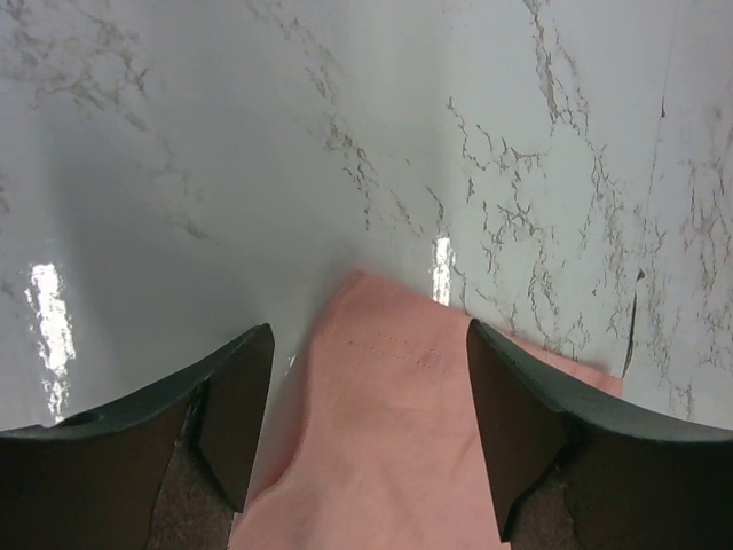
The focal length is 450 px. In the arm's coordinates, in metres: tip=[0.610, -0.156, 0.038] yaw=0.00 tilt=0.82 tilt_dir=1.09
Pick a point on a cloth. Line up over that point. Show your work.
Cloth: at (385, 472)
Spot straight below the gripper: (348, 321)
Offset right in the picture: about 0.018 m
Offset up in the picture: about -0.070 m
Picture right, in the arm's axes = (cos(yaw), sin(yaw)) = (cos(0.00), sin(0.00)) = (1.000, 0.000)
Picture up, in the arm's axes = (-sin(yaw), cos(yaw)) = (0.000, 1.000)
Move = offset right * picture right + offset up * picture up = 0.018 * (1.000, 0.000) + (-0.070) * (0.000, 1.000) = (0.018, -0.070) m
Goal = tip + move = (0.610, -0.156) + (0.018, -0.070) = (0.628, -0.226) m
Distance to move = sqrt(0.018^2 + (-0.070)^2) = 0.072 m
Lined up to begin with (within 0.02 m)? 0.072 >= 0.02, so no
